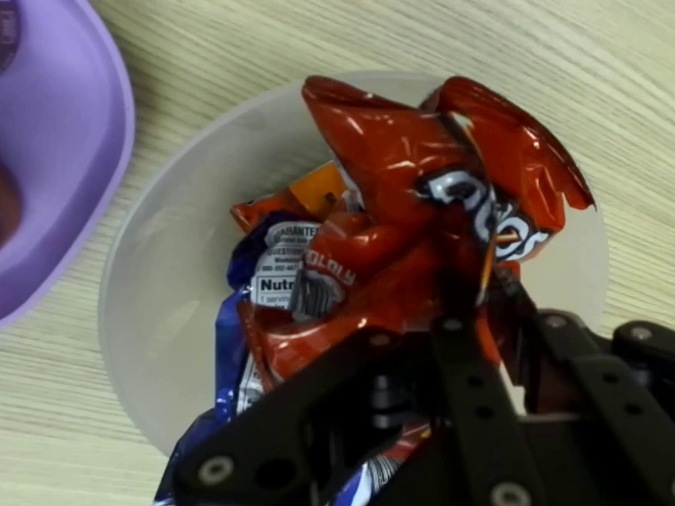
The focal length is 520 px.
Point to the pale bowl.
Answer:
(166, 267)

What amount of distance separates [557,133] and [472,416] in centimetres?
22.0

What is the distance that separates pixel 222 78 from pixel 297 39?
3.8cm

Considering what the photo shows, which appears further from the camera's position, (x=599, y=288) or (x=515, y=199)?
(x=599, y=288)

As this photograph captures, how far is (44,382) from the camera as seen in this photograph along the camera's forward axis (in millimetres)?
296

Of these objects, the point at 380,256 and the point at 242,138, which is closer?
the point at 380,256

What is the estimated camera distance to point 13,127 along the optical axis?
0.232m

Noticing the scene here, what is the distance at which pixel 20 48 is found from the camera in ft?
0.723

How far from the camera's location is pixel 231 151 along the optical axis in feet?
0.647

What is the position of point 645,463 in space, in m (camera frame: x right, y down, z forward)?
(0.045, 0.031, 0.072)

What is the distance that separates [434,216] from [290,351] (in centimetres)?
5.5

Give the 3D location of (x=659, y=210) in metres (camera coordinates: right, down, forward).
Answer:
(0.192, -0.025, 0.293)

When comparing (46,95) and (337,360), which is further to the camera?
(46,95)

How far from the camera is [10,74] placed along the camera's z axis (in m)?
0.224

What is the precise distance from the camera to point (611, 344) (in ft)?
0.394

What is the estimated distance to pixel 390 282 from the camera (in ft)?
0.466

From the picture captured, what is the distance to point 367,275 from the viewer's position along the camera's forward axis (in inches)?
5.87
